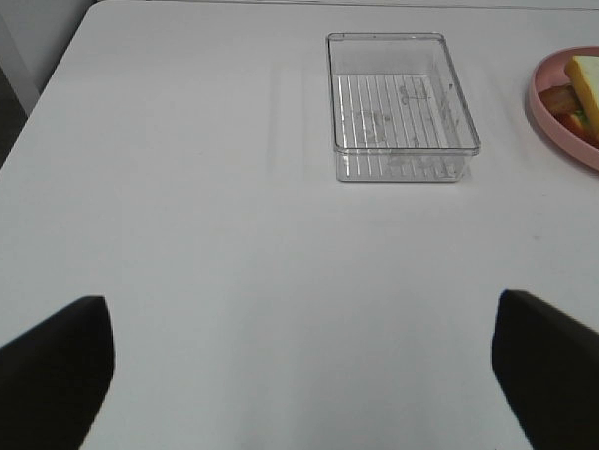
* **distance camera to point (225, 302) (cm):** 39
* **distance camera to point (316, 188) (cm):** 47
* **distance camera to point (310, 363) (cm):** 36
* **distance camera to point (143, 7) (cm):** 67
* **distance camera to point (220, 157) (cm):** 49
